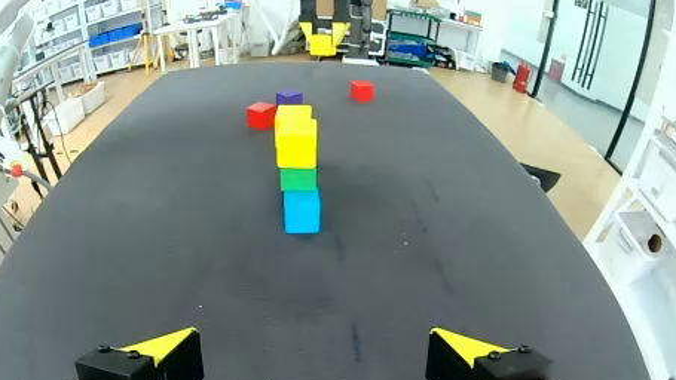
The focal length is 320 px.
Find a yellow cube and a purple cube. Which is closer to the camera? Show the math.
Yellow cube: pixel (297, 131), depth ≈ 22.9 cm
Purple cube: pixel (284, 97), depth ≈ 45.0 cm
Compare the depths: 22.9 < 45.0
Closer: yellow cube
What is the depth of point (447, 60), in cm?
375.8
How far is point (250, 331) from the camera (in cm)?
20.2
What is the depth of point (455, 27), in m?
3.719
